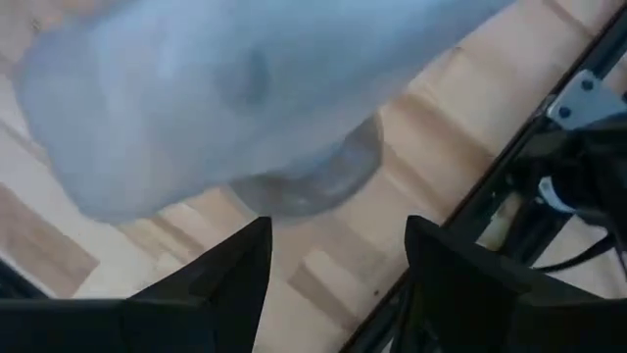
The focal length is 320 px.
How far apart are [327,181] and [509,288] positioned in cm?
22.6

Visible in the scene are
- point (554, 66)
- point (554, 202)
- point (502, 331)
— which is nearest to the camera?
point (502, 331)

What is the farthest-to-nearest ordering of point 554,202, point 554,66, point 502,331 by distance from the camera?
point 554,66, point 554,202, point 502,331

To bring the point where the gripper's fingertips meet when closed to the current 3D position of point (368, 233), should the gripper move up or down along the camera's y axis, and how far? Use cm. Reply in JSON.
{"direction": "down", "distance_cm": 3.2}

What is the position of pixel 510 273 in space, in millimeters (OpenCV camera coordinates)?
(43, 20, 67)

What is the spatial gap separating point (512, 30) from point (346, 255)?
254 mm

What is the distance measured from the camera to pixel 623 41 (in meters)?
0.27

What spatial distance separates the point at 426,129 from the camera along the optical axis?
0.29 m

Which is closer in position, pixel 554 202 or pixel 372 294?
pixel 554 202

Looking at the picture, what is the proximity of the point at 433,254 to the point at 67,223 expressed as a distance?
0.31 metres

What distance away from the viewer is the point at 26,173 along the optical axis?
0.893ft

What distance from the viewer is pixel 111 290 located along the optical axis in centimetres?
27.9

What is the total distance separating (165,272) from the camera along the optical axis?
28.1 centimetres

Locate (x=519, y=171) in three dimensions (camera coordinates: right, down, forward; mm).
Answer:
(173, -6, 261)

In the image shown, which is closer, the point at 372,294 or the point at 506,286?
the point at 506,286

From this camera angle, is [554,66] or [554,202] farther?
[554,66]

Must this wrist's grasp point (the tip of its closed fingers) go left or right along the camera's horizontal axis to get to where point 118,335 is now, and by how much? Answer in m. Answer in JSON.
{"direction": "left", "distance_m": 0.032}

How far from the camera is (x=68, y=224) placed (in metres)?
0.28

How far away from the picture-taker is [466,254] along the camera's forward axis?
0.249 ft

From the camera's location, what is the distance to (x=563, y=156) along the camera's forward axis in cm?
22.1

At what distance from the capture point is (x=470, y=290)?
2.77 inches

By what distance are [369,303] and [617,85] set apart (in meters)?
0.29

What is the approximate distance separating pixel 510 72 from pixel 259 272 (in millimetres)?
307

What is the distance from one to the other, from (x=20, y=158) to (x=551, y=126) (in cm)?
45.8

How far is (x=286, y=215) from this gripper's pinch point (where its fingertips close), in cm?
18.0

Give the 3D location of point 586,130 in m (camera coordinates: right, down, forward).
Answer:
(0.182, -0.031, 0.209)

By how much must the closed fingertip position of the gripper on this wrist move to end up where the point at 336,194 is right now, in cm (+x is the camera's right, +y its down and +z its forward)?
(1.2, -0.4, 17.6)
